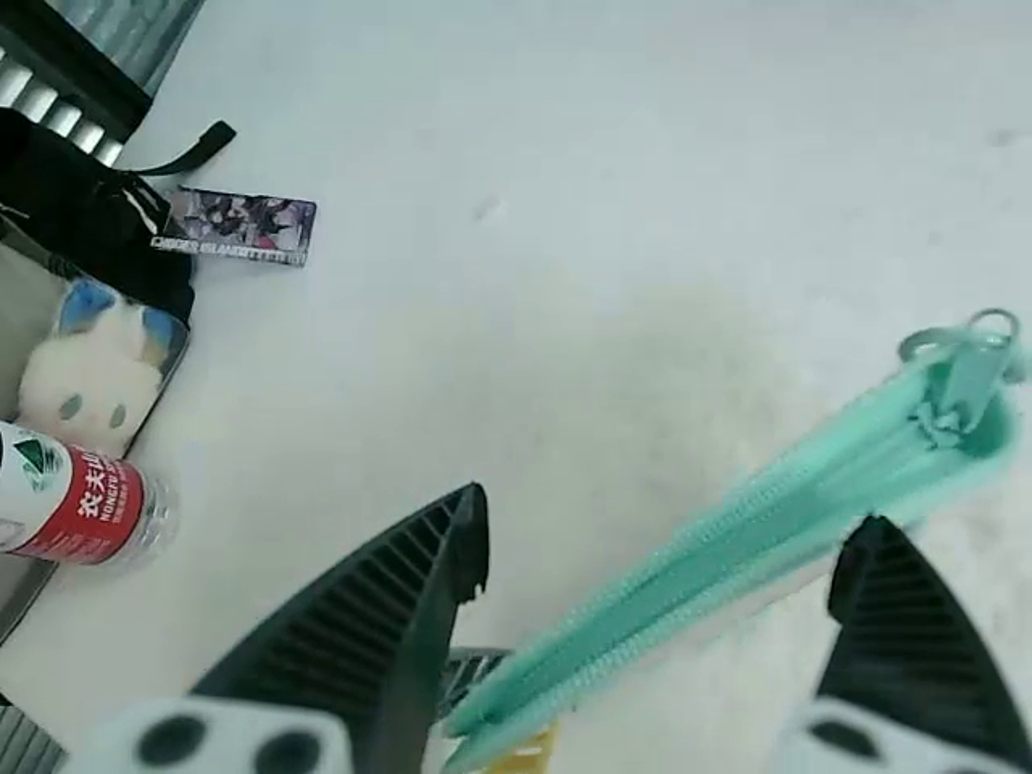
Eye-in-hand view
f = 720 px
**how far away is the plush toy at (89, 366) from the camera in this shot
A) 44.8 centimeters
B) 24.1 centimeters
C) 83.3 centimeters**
A

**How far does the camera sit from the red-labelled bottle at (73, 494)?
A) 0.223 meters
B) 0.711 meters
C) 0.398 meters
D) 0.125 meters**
C

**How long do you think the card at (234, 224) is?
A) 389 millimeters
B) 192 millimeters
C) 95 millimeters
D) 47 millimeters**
C

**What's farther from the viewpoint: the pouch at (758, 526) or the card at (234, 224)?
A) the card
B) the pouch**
A

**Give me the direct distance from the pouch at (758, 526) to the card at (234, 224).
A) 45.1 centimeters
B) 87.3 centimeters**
A

